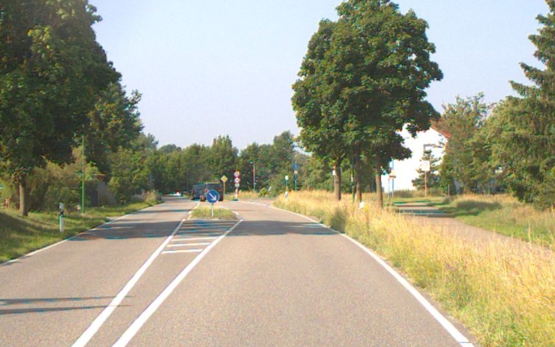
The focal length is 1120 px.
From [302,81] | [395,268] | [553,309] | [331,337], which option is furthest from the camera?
[302,81]

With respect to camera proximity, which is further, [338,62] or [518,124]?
[518,124]

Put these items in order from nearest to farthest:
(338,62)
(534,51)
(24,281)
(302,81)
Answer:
1. (24,281)
2. (338,62)
3. (302,81)
4. (534,51)

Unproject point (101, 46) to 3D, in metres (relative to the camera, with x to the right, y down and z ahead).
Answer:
(-6.95, -4.78, 44.34)

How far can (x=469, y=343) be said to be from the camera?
11.3 metres

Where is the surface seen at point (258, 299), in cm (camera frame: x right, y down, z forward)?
(-26, 165, 1540)

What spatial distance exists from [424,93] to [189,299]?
3991 cm

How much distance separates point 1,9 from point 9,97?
15.7 ft

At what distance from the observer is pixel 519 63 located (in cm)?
6459

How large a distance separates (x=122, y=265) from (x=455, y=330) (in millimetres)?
10970

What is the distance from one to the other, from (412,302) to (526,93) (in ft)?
174

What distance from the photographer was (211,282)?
17885 millimetres

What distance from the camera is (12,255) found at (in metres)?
25.6

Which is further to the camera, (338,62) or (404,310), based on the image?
(338,62)

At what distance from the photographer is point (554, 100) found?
63.8 m

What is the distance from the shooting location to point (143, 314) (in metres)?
13.3

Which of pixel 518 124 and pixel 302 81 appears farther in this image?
pixel 518 124

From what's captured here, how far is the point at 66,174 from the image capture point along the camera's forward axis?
52.0 meters

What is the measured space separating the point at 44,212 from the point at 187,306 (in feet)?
119

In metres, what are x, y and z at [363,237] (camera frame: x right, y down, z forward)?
(2.54, 1.79, 33.26)

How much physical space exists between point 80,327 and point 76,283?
5.79 metres

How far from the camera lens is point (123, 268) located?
2099cm

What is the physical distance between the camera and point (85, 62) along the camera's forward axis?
37.3m
